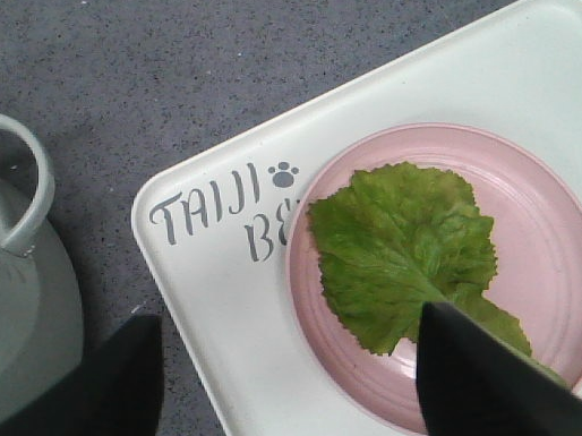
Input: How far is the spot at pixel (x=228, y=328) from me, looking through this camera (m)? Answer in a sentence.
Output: From the lens, the spot at pixel (x=228, y=328) is about 0.361 m away.
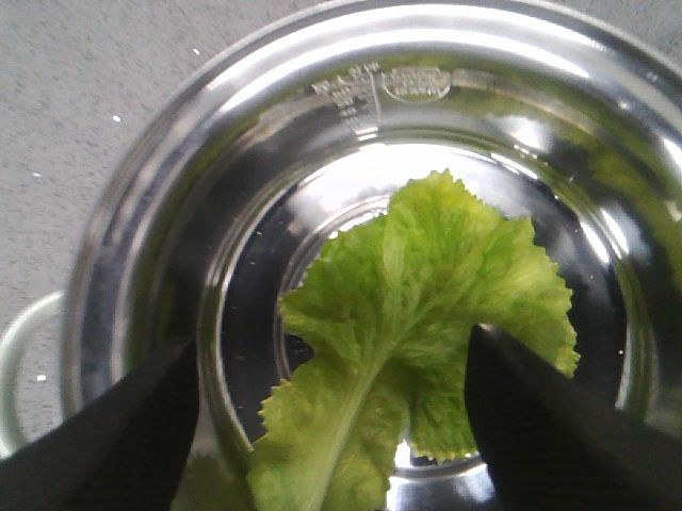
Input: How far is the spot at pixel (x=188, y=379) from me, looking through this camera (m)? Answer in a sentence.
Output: From the lens, the spot at pixel (x=188, y=379) is about 0.110 m away.
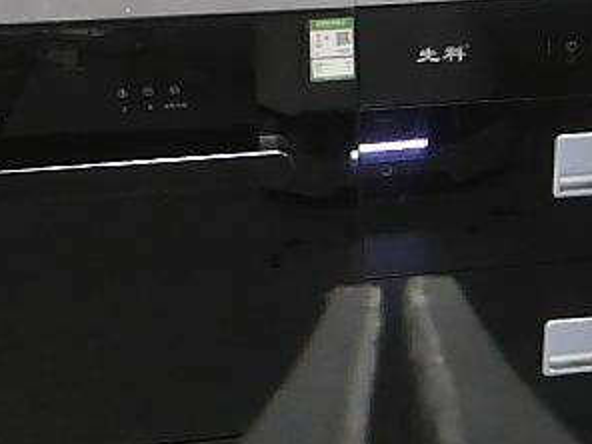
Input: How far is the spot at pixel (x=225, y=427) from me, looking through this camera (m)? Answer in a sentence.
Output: From the lens, the spot at pixel (x=225, y=427) is about 1.180 m away.
